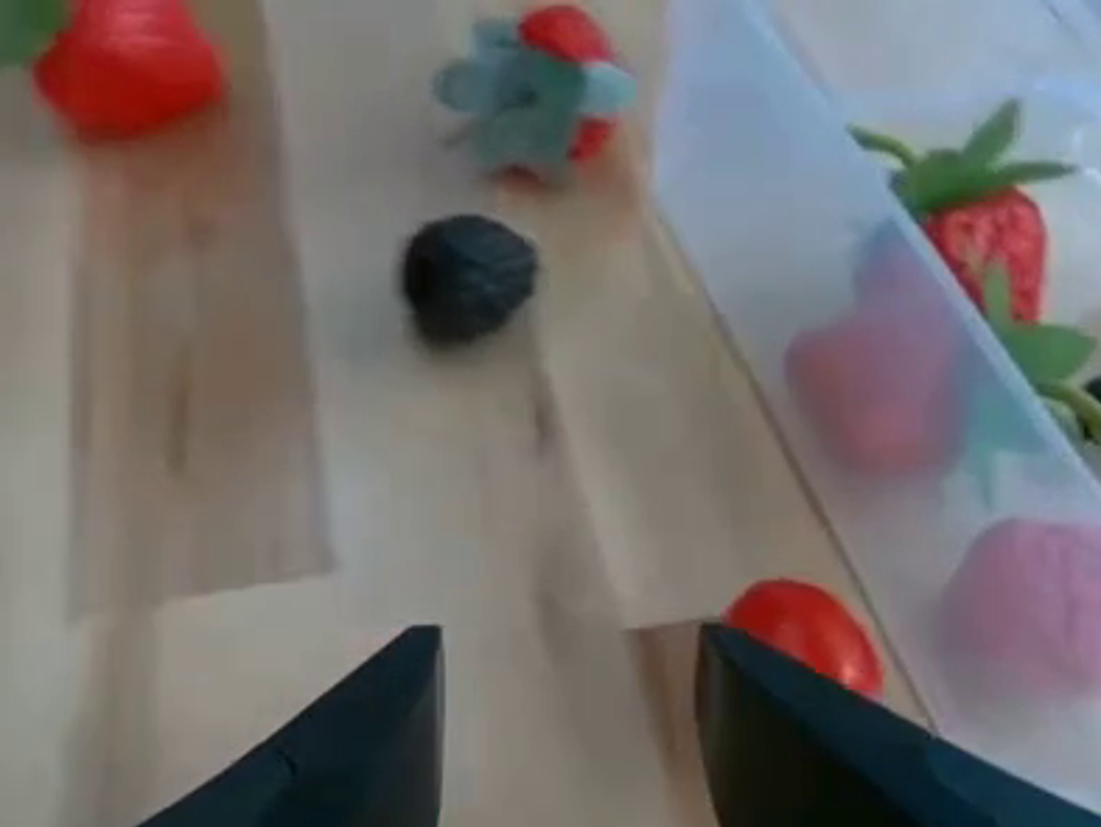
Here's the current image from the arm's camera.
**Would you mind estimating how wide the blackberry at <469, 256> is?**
It's about 26 mm across.

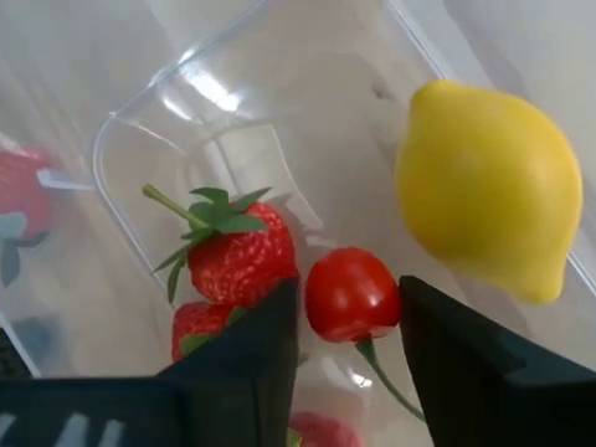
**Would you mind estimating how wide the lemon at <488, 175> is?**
It's about 45 mm across.

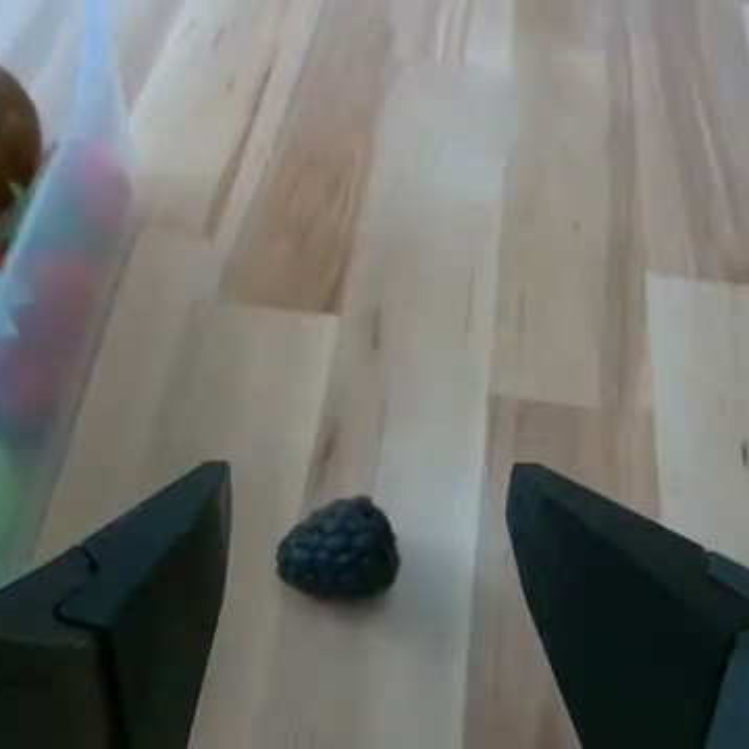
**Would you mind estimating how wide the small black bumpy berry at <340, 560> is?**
It's about 26 mm across.

